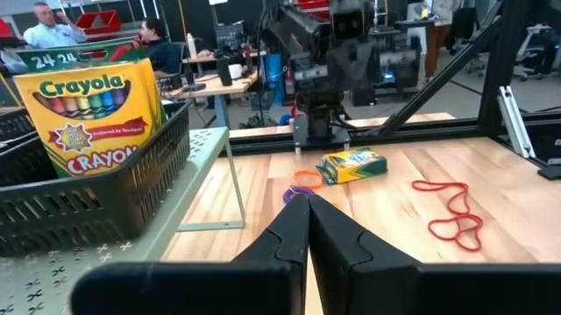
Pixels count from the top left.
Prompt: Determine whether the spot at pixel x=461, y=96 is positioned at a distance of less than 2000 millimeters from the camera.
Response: No

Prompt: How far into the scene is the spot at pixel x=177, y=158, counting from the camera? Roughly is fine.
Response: The camera is 242 millimeters from the spot at pixel x=177, y=158.

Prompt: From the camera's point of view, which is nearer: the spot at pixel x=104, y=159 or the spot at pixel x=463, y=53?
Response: The spot at pixel x=104, y=159 is nearer the lens.

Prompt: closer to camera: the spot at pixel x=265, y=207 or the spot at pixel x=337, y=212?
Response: It looks like the spot at pixel x=337, y=212 is nearer.

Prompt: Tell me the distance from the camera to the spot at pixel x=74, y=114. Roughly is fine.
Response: Approximately 194 millimeters.

